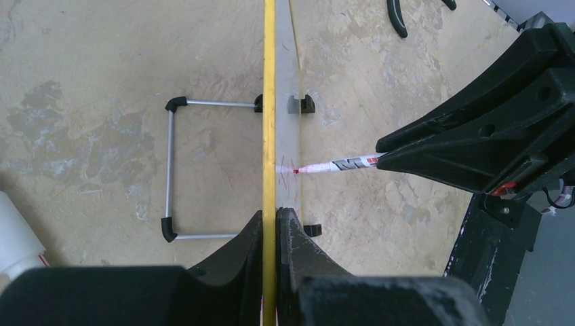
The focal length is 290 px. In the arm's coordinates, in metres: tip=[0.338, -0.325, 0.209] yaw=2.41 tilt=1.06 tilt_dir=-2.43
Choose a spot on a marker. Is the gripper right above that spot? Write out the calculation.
Marker: at (366, 161)
Spot straight below the gripper: (244, 219)
Gap right in the picture ≈ 0.087 m
Gap up in the picture ≈ 0.046 m
Picture right, in the arm's axes = (cos(yaw), sin(yaw)) = (cos(2.41), sin(2.41)) = (-0.744, 0.668)
Picture up, in the arm's axes = (-sin(yaw), cos(yaw)) = (-0.668, -0.744)
Move = gap right * picture right + gap up * picture up = 0.087 * (-0.744, 0.668) + 0.046 * (-0.668, -0.744) = (-0.095, 0.024) m
Goal = tip + move = (0.338, -0.325) + (-0.095, 0.024) = (0.243, -0.301) m
Length of the move = sqrt((-0.095)^2 + 0.024^2) = 0.098 m
Lined up (within 0.02 m)? 0.098 >= 0.02, so no
